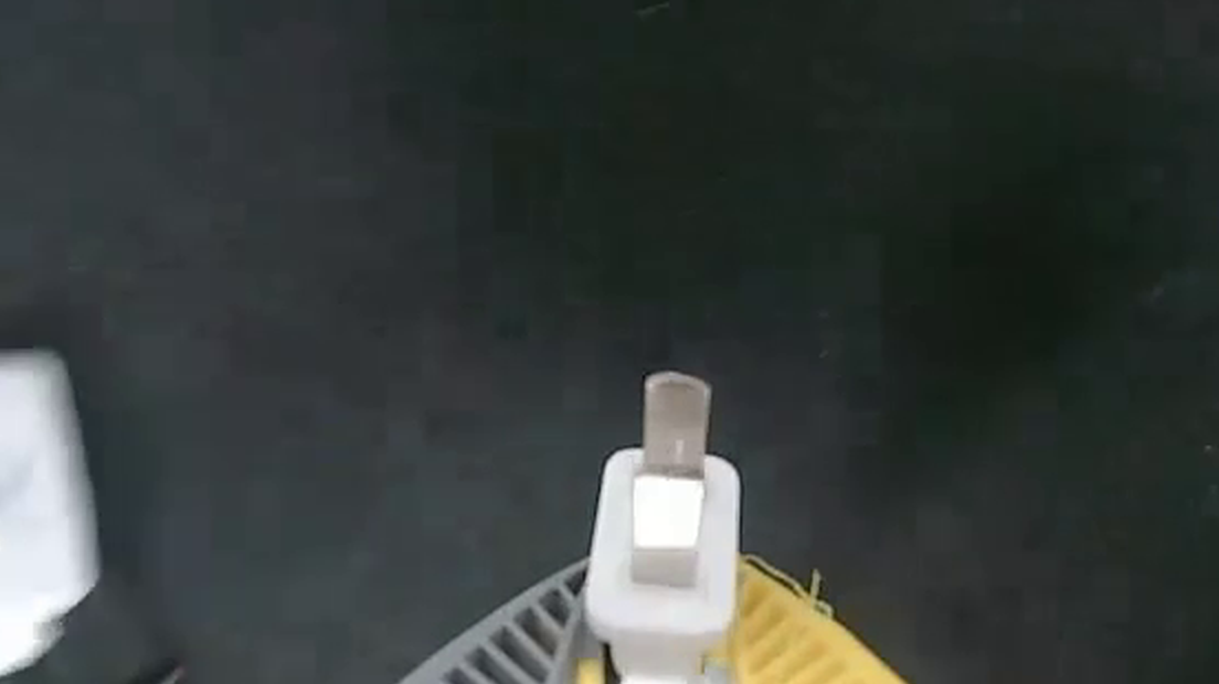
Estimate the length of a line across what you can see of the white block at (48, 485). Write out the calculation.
True size ≈ 6.6 cm
Opposite edges: (48, 351), (48, 647)
Apparent size = 647 − 351 = 296 px
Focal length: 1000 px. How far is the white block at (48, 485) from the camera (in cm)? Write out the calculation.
Depth = focal length × true size / apparent size = 1000 × 6.6 / 296 = 22.3 cm
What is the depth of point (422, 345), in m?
0.18
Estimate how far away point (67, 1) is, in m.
0.19
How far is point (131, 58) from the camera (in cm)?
18.7
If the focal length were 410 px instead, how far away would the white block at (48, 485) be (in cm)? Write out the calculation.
Depth = focal length × true size / apparent size = 410 × 6.6 / 296 = 9.1 cm
